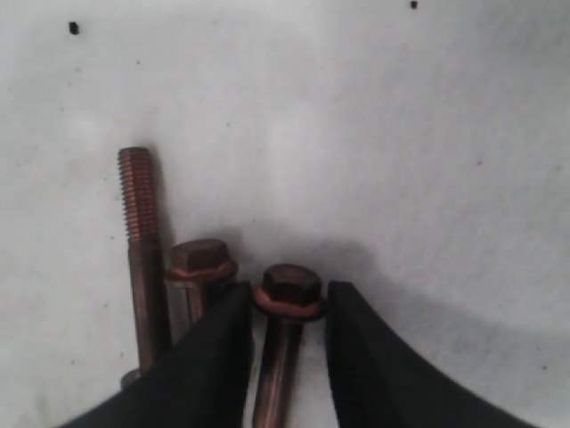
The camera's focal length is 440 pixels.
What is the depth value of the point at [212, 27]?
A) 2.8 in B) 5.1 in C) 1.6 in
B) 5.1 in
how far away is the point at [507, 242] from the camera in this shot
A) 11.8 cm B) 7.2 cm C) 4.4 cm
A) 11.8 cm
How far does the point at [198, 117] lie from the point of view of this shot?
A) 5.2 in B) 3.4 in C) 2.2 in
A) 5.2 in
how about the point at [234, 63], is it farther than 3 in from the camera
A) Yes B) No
A) Yes
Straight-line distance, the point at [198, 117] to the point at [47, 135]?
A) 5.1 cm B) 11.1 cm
A) 5.1 cm
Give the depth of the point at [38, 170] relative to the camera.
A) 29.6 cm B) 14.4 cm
B) 14.4 cm
